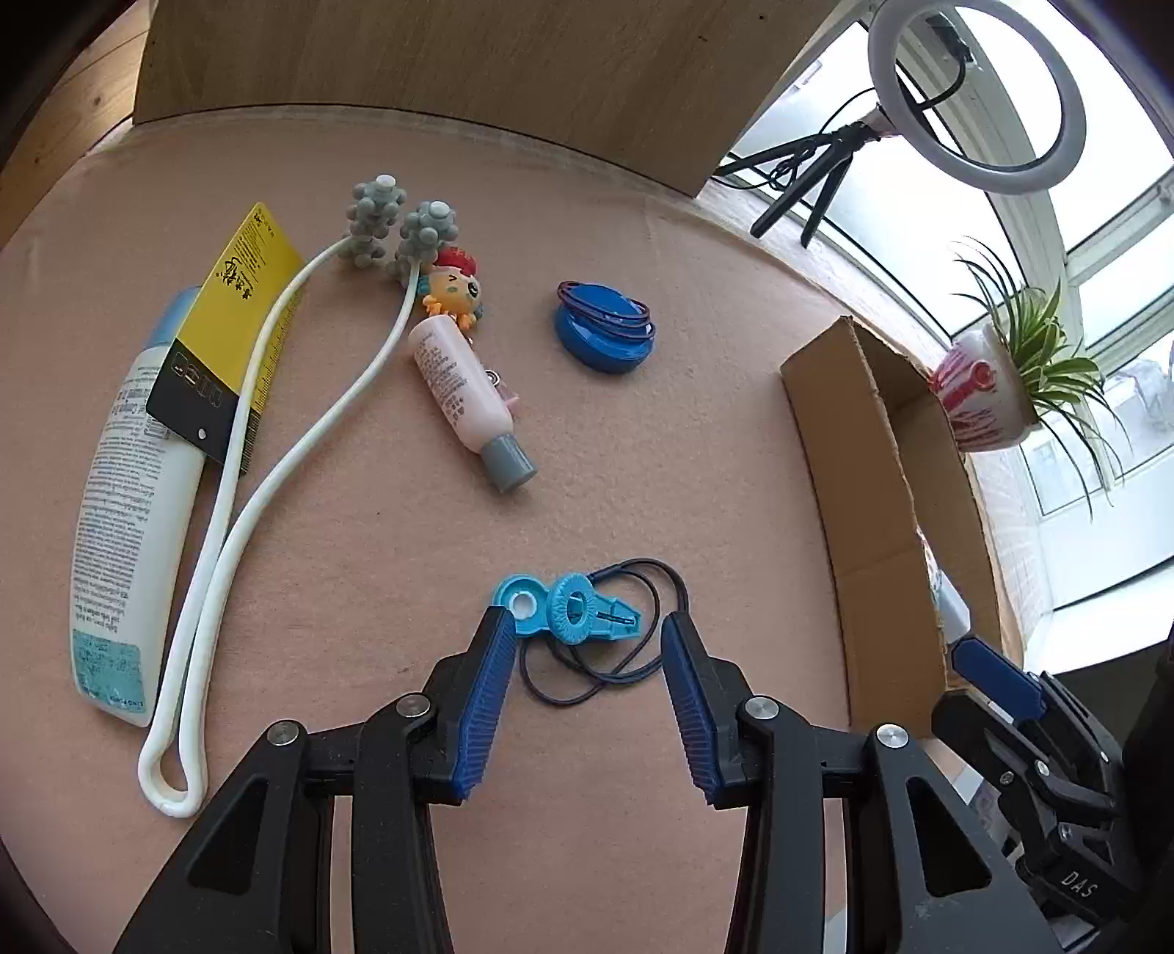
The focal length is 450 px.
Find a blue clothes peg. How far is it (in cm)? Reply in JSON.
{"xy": [569, 610], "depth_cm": 13.9}
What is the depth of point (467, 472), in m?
0.16
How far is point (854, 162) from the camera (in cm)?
42.6
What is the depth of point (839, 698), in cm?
20.6
